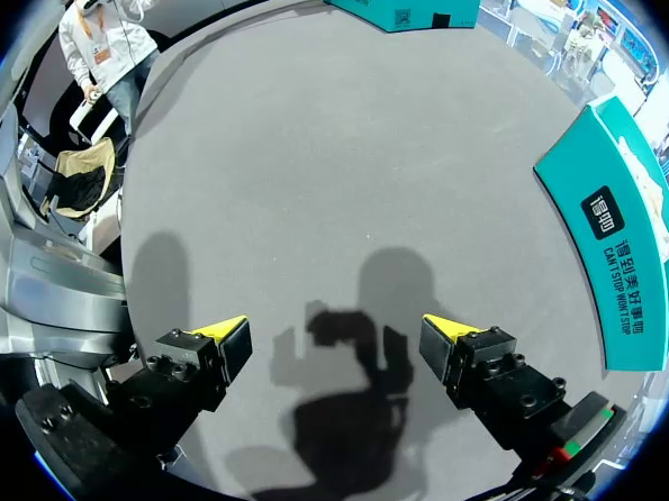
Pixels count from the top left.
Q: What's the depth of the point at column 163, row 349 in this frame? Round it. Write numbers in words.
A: Six centimetres.
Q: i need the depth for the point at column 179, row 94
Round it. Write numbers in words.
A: Thirty-six centimetres.
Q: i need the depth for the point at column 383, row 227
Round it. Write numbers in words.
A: Twenty-four centimetres.
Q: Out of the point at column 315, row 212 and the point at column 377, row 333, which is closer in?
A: The point at column 377, row 333.
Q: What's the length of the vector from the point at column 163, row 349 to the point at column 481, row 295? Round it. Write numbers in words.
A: Twenty-six centimetres.
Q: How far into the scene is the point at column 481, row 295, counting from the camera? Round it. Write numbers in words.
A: Twenty-one centimetres.
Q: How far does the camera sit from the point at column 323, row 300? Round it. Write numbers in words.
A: Twenty-three centimetres.
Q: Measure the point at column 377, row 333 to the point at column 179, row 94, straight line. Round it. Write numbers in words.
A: Fifty-eight centimetres.
